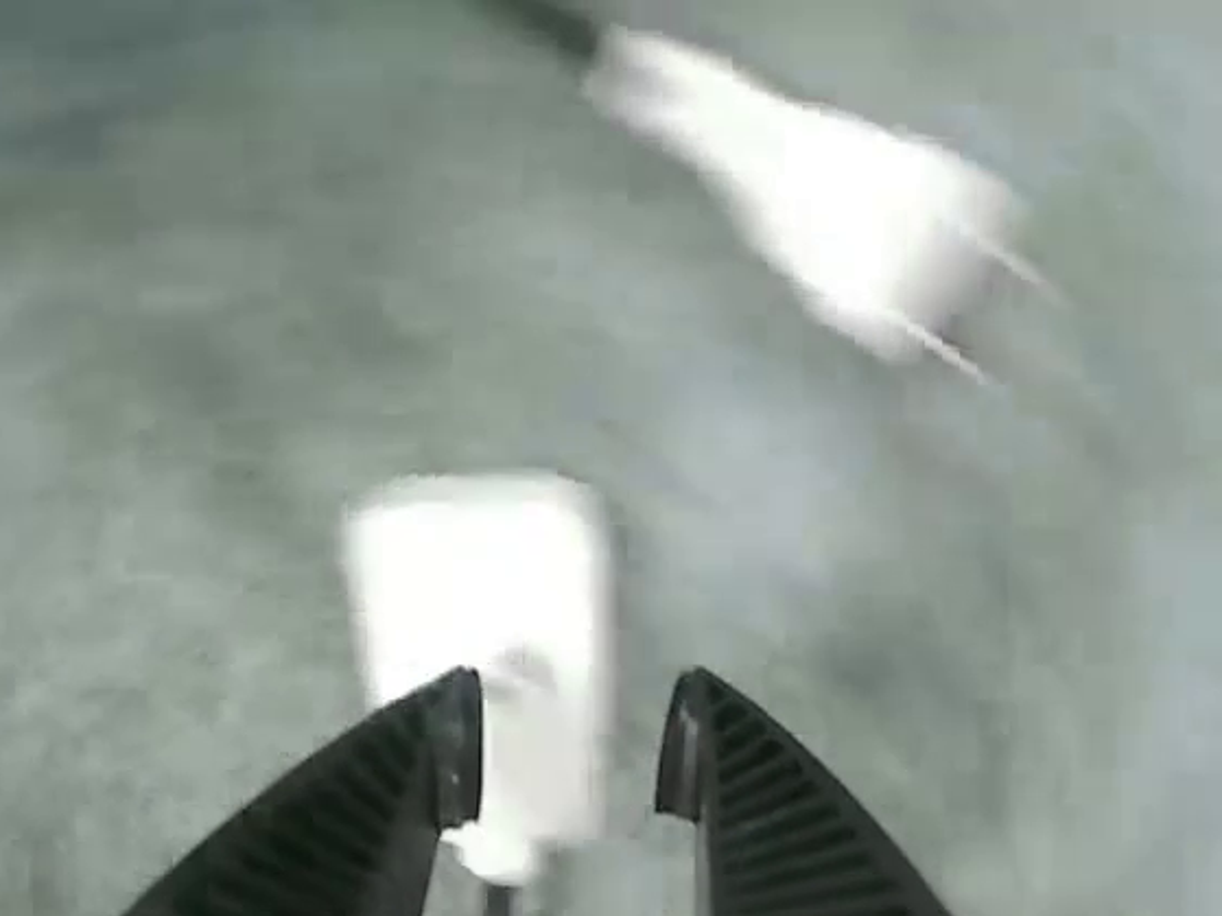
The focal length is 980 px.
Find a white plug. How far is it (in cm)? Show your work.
Location: (879, 224)
Endpoints: (592, 67), (968, 286)
Size in the image = sqrt((968 - 592)^2 + (286 - 67)^2) = 435 px
Actual size: about 5.8 cm
Depth = focal length * actual size / size in the image = 980 * 5.8 / 435 = 13.1 cm
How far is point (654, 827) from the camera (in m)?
0.172
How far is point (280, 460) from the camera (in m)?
0.142
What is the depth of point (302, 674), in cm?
15.8
